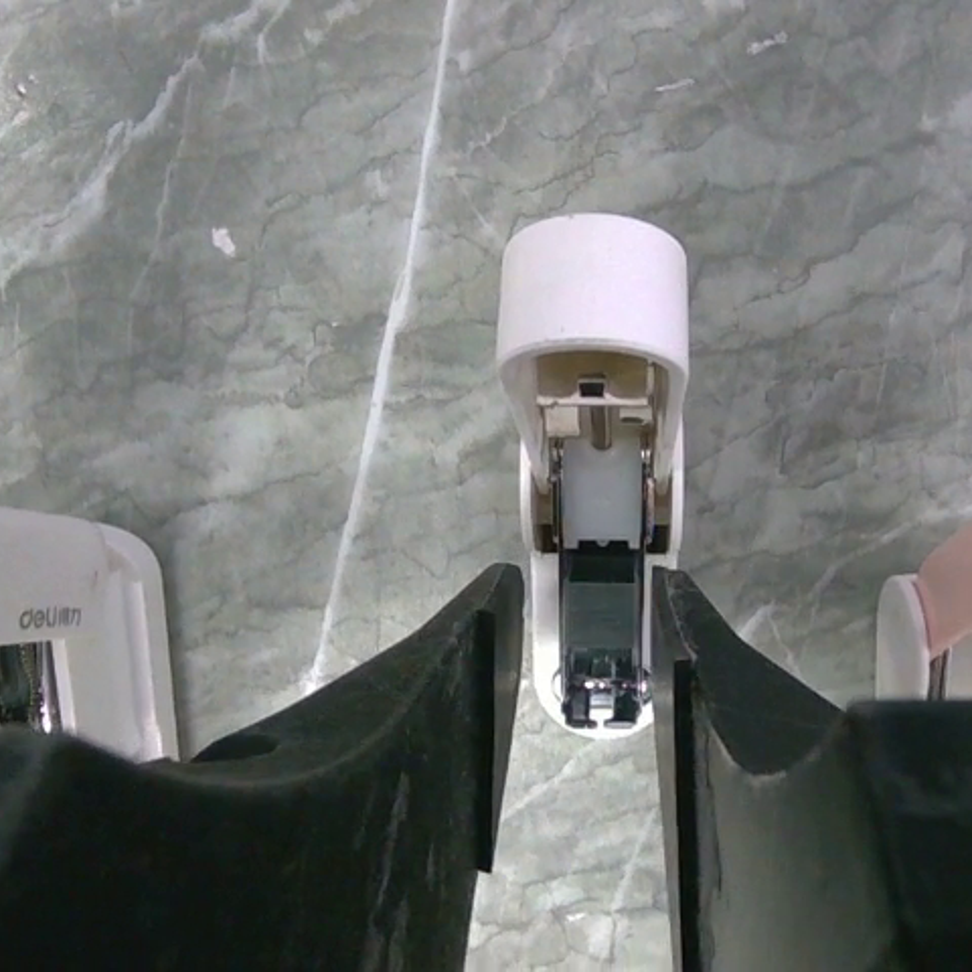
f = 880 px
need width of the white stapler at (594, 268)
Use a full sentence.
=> The white stapler at (594, 268) measures 2.7 cm across.
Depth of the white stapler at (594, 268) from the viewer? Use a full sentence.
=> The depth of the white stapler at (594, 268) is 9.4 cm.
